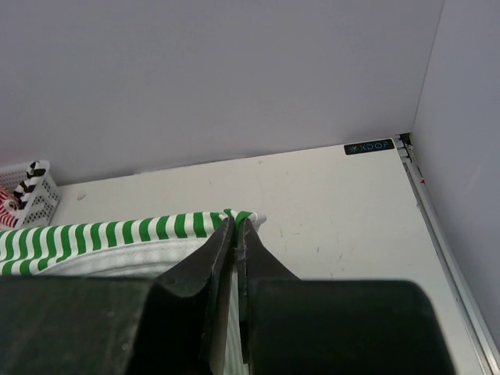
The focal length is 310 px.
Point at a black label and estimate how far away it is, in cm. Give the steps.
Position in the image: (383, 144)
Opposite edges: (344, 150), (393, 143)
Size in pixels = sqrt((393 - 344)**2 + (150 - 143)**2) = 49 px
Real size ~ 11.2 cm
Distance = focal length * real size / size in pixels = 310 * 11.2 / 49 = 70.9 cm
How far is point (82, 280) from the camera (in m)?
0.03
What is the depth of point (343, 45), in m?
0.56
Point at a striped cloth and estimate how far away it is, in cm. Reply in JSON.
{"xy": [30, 250], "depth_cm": 18.4}
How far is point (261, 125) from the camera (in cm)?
71.7
